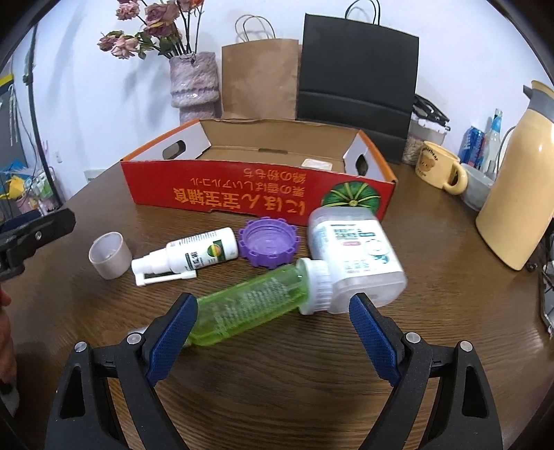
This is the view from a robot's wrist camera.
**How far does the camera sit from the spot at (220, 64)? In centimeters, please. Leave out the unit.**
43.7

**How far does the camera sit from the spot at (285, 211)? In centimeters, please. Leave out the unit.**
22.0

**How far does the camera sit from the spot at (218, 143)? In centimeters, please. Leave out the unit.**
40.8

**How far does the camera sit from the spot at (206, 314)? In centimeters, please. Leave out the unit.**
12.0

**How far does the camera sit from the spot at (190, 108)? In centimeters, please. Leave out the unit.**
44.4

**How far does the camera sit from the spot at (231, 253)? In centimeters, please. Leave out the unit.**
17.7

